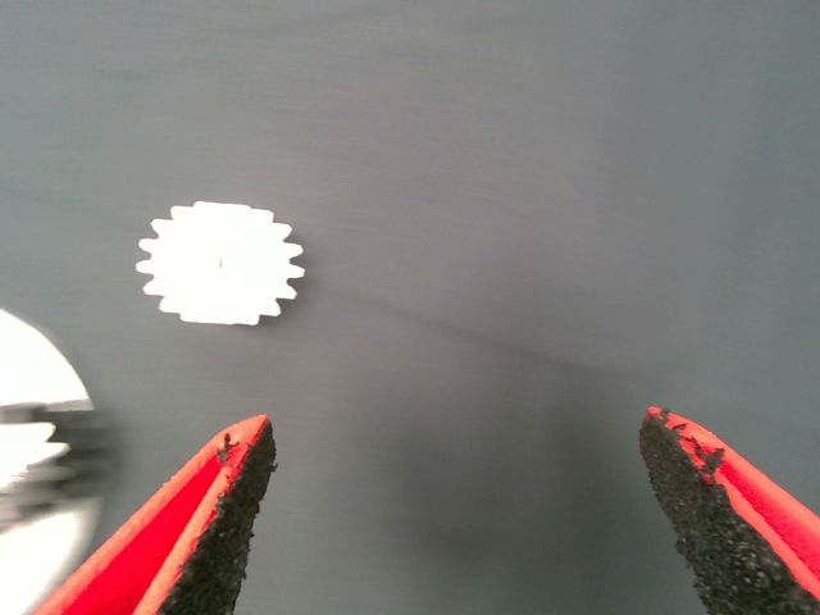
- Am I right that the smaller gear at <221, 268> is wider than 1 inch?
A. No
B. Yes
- B. Yes
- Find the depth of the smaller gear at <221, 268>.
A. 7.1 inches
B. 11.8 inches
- A. 7.1 inches
